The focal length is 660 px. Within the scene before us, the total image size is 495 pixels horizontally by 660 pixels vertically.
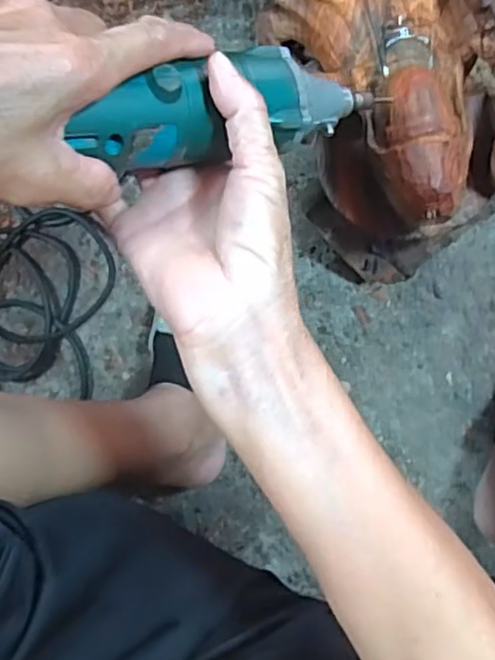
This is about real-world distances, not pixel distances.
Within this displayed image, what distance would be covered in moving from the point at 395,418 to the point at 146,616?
1.037 feet

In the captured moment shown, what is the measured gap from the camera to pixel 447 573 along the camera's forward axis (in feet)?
0.973

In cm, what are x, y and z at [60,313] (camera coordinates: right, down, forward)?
(-17.5, -1.8, 64.4)

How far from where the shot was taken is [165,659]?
372 millimetres

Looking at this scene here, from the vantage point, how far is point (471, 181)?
49.5 centimetres

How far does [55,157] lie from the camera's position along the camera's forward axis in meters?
0.254

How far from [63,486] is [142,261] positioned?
0.177m

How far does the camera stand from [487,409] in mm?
584

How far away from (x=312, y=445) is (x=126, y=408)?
0.223 meters

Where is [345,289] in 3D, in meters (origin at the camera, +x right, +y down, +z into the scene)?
(0.092, -0.039, 0.606)

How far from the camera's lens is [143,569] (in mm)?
374

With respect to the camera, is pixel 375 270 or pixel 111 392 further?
pixel 111 392

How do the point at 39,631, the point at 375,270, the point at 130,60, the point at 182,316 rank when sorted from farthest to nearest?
the point at 375,270 > the point at 39,631 > the point at 182,316 > the point at 130,60

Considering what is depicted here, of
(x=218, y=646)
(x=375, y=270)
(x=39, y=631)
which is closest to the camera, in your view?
(x=39, y=631)

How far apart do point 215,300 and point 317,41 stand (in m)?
0.279

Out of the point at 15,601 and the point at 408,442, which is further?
the point at 408,442

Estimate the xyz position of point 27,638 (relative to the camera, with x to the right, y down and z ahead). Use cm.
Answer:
(-9.5, 13.4, 31.2)

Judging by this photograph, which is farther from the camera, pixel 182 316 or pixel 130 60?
pixel 182 316

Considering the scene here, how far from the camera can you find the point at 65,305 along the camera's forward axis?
25.34 inches

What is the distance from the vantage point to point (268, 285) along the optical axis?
28.2 cm

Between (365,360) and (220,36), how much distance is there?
1.080 feet

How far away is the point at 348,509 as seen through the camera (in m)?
0.292

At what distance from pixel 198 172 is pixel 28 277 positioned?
0.364 meters
